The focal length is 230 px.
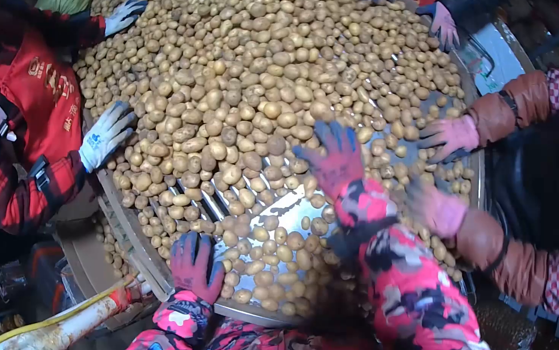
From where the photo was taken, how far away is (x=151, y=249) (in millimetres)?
442

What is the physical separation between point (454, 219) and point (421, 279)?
250 mm

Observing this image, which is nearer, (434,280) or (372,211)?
(434,280)

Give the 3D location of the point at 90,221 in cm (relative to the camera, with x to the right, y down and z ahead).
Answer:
(-69.6, 15.4, 64.0)

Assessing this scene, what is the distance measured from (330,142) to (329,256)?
0.22 m

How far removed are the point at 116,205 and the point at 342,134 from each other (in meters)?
0.50

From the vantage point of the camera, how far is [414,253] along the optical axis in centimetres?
25.3

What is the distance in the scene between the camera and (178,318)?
32.1 centimetres

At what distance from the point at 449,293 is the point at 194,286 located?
415 millimetres

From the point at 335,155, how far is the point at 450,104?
400 millimetres

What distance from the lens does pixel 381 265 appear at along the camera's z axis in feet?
0.92

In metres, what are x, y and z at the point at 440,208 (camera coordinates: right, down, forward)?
(0.332, 0.063, 0.396)

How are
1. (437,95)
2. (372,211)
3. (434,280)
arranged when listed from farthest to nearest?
(437,95), (372,211), (434,280)

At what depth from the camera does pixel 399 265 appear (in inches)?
10.10

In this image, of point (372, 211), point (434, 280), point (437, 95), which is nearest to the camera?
point (434, 280)

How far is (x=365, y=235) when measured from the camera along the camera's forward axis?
335mm

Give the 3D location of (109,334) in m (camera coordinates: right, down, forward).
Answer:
(-0.590, 0.531, 0.496)

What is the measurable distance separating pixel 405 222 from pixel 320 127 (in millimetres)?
253

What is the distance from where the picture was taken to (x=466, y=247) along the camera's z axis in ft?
1.09

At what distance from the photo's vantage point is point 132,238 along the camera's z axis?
1.395ft

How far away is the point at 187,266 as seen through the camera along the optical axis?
0.40m

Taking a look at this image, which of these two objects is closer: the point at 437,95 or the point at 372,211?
the point at 372,211
